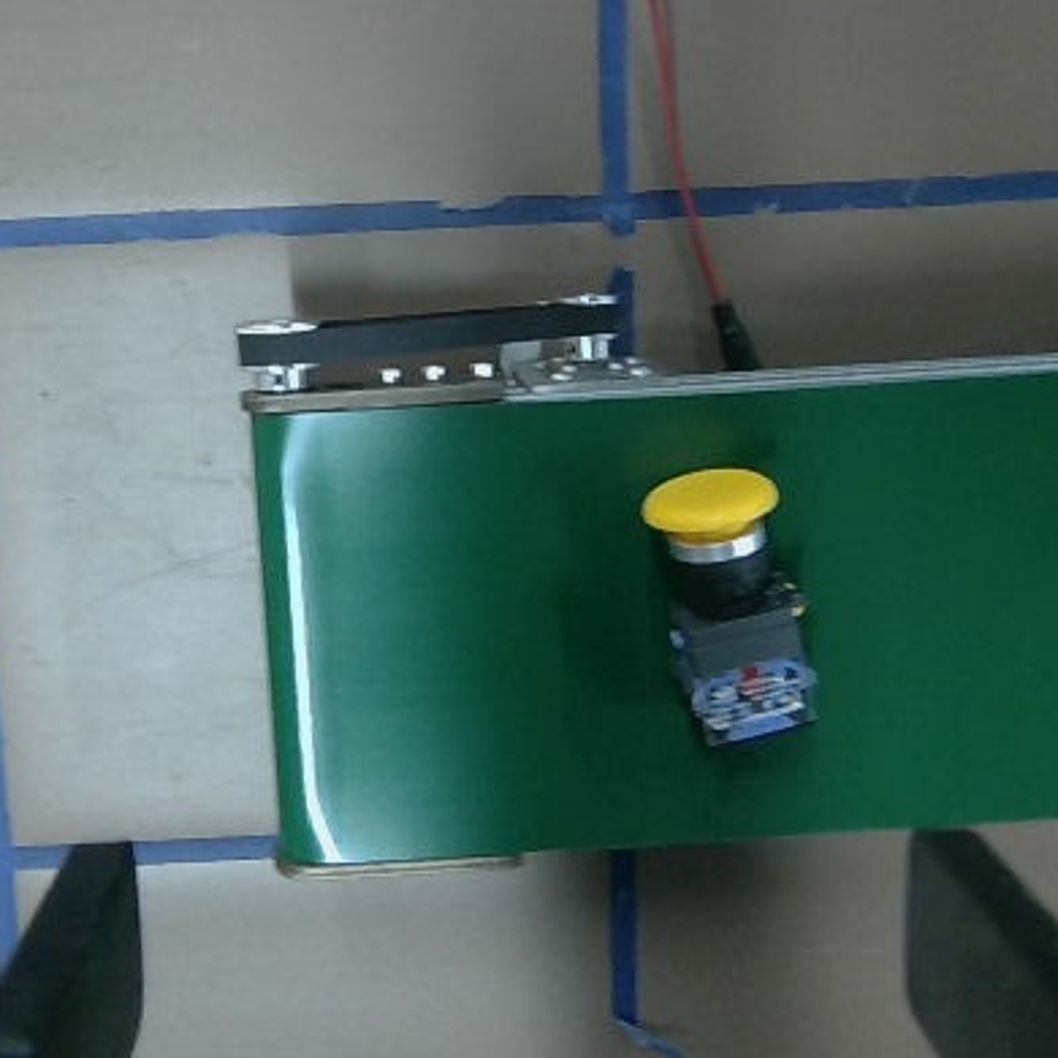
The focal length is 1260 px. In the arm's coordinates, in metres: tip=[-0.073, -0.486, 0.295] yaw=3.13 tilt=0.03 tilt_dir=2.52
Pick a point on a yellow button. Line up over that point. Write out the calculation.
Yellow button: pixel (706, 503)
Where the gripper would land: (443, 503)
Gap right in the picture ≈ 0.079 m
Gap up in the picture ≈ 0.001 m
Picture right, in the arm's axes = (cos(yaw), sin(yaw)) = (cos(3.13), sin(3.13)) = (-1.000, 0.012)
Picture up, in the arm's axes = (-sin(yaw), cos(yaw)) = (-0.012, -1.000)
Move = gap right · picture right + gap up · picture up = 0.079 · (-1.000, 0.012) + 0.001 · (-0.012, -1.000) = (-0.079, 0.000) m
New position = tip + move = (-0.073, -0.486) + (-0.079, 0.000) = (-0.152, -0.486) m
Length of the move = √((-0.079)² + 0.000²) = 0.079 m
Already lined up (within 0.02 m)? 0.079 ≥ 0.02, so no
